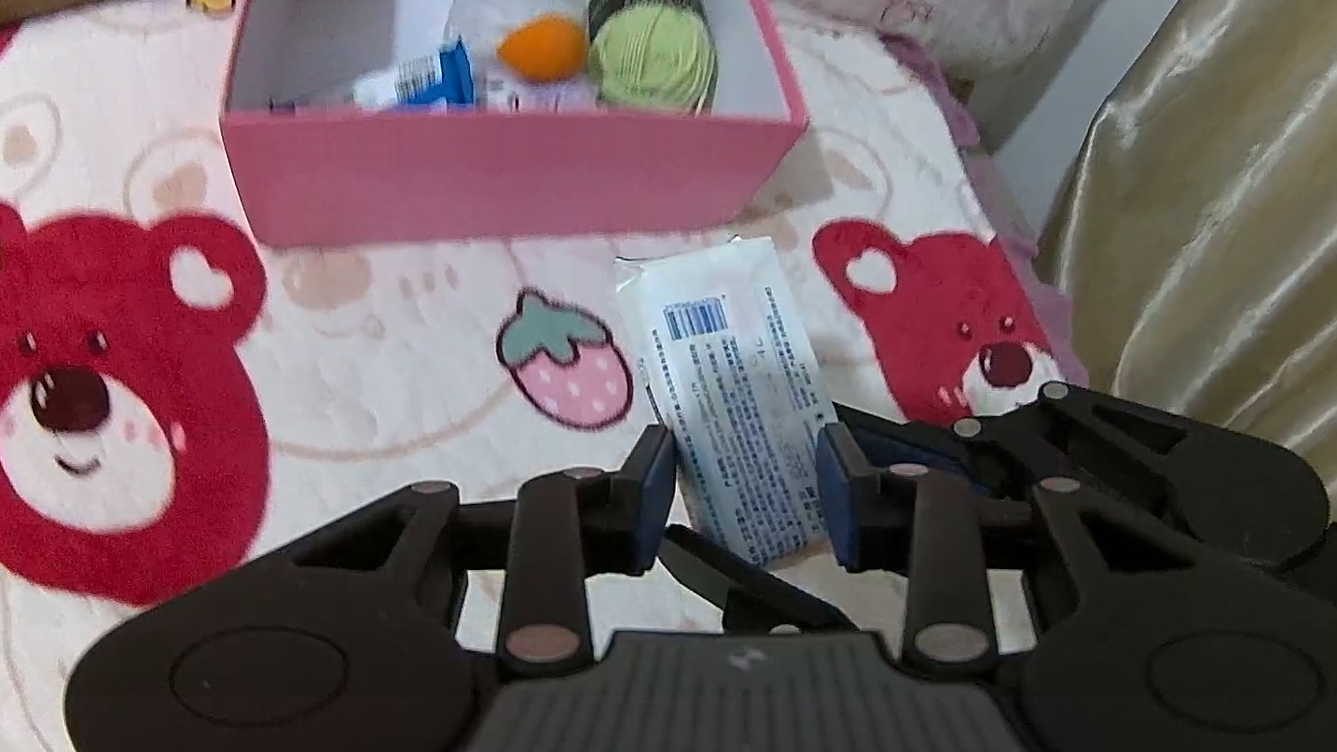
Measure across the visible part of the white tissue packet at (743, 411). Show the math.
Physical size ~ 7.7 cm
Edges: (689, 252), (792, 551)
Size in pixels = sqrt((792 - 689)**2 + (551 - 252)**2) = 316 px
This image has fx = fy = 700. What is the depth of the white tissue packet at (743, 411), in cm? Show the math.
Distance = focal length * physical size / size in pixels = 700 * 7.7 / 316 = 17.1 cm
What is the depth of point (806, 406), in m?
0.168
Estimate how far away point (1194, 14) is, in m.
0.589
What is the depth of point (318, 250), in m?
0.325
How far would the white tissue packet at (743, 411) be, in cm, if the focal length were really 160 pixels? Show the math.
Distance = focal length * physical size / size in pixels = 160 * 7.7 / 316 = 3.9 cm
